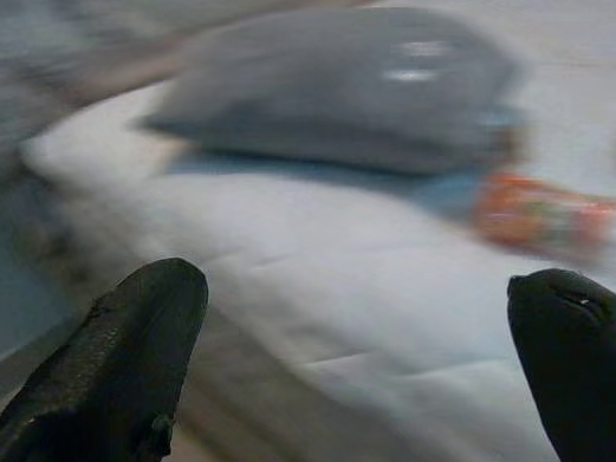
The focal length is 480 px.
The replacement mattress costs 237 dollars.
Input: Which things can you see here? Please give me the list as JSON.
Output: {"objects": ["grey pillow", "white mattress", "shiny orange-red item", "two black gripper fingers"]}
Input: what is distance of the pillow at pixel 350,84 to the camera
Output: Around 0.492 m
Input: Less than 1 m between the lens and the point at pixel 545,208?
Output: Yes
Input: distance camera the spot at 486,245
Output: Around 0.445 m
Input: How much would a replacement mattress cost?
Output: A replacement mattress would cost 237 dollars.
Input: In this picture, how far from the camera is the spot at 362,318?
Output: Around 0.435 m
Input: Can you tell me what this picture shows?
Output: It is a blurry view between two black gripper fingers of a bed-like white surface with a grey pillow and a shiny orange-red item on it.
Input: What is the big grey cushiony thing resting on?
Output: The grey pillow is resting on the white mattress.
